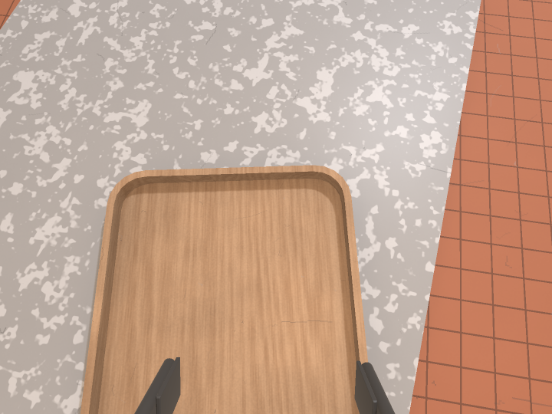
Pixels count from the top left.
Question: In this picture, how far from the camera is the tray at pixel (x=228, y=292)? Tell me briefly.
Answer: Roughly 169 mm from the viewpoint.

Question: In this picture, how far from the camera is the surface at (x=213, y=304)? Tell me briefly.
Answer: Roughly 167 mm from the viewpoint.

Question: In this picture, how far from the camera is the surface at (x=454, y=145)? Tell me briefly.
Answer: Roughly 195 mm from the viewpoint.

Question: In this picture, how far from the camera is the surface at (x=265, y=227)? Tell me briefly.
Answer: Roughly 179 mm from the viewpoint.

